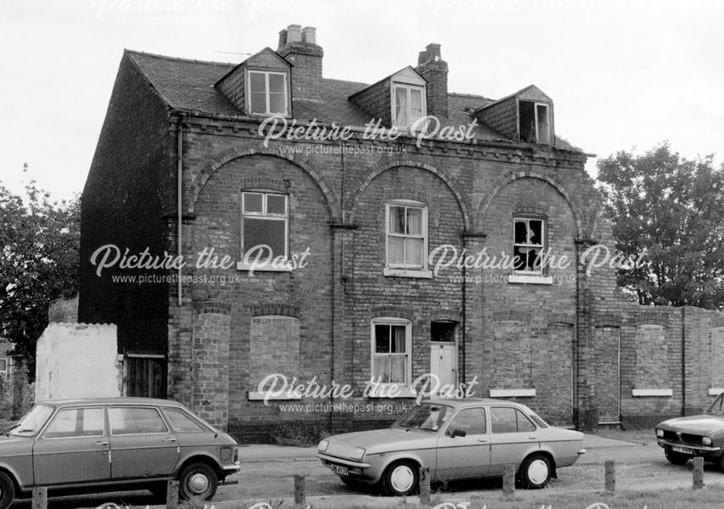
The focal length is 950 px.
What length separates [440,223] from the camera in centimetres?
2406

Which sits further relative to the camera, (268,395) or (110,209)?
(110,209)

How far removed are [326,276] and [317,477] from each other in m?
7.02

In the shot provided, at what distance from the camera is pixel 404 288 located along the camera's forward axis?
23.5m

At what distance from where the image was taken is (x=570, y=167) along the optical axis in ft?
84.4

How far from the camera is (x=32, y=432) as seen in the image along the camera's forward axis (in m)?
13.1

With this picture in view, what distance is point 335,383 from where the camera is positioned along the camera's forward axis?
887 inches

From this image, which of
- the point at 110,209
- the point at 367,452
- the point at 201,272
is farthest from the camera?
the point at 110,209

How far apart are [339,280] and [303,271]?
91 cm

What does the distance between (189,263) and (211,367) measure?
2.39 meters

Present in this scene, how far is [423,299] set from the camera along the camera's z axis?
23.7 metres

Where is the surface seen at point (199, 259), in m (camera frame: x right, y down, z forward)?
(-3.68, 0.11, 21.53)

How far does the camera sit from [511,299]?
80.9 feet

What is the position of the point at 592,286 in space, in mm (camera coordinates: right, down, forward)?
(6230, 862, 25721)

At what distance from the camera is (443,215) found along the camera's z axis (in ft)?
79.1

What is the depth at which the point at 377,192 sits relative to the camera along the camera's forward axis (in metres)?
23.5

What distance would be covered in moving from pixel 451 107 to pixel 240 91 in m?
7.08

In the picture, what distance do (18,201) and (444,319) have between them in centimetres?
1867

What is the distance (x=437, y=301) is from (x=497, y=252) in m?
2.20

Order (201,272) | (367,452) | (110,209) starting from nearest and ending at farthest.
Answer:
(367,452) → (201,272) → (110,209)

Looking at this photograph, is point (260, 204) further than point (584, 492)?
Yes

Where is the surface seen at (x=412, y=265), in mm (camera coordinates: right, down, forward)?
(1251, 265, 23770)

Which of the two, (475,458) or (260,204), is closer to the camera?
(475,458)
